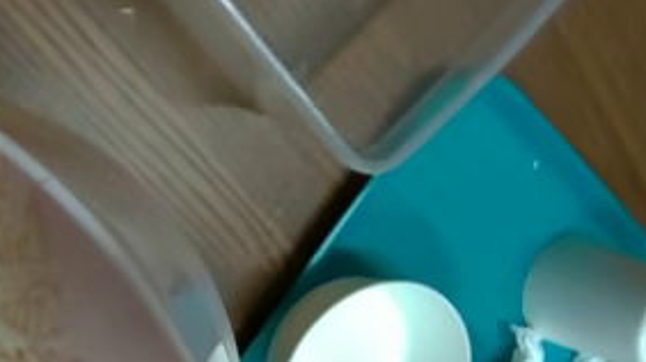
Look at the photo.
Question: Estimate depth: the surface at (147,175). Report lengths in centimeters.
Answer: 36.3

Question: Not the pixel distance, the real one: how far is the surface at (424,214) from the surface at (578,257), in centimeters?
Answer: 11.2

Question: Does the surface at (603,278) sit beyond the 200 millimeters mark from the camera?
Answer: Yes.

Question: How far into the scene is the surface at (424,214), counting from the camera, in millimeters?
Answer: 450

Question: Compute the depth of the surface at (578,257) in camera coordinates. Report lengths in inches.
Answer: 19.2

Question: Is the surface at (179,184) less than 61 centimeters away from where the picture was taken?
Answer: Yes.

